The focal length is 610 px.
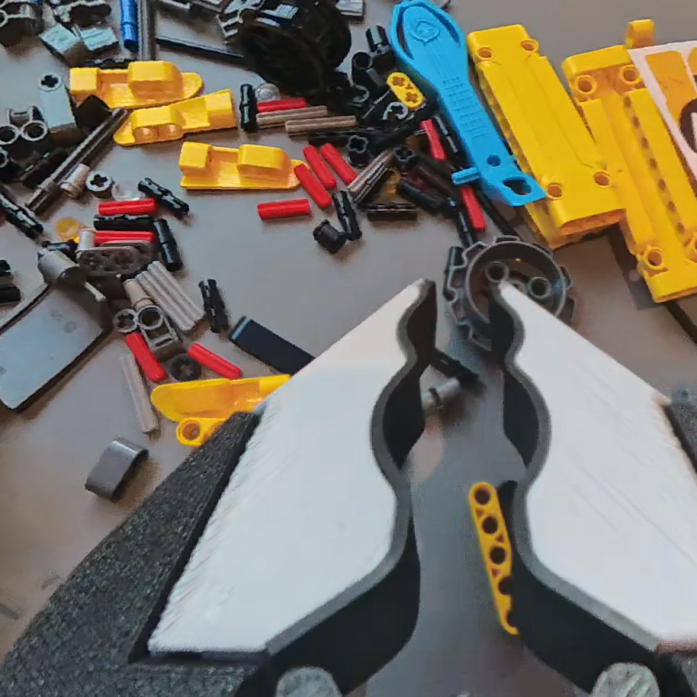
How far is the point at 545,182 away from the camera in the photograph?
181mm

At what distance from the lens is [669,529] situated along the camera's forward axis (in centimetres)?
6.9

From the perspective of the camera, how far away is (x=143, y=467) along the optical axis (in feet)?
0.604

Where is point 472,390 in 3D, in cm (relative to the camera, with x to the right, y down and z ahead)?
(4.0, 1.3, 18.2)

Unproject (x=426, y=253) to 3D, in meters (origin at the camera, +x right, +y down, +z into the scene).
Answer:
(0.028, -0.031, 0.198)

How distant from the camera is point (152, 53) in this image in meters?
0.225

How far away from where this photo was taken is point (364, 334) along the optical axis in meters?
0.117

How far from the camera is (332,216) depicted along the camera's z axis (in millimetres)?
205

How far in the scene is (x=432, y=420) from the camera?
0.594 feet

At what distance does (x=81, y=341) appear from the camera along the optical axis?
19.4 cm

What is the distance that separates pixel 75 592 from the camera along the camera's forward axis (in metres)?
0.075
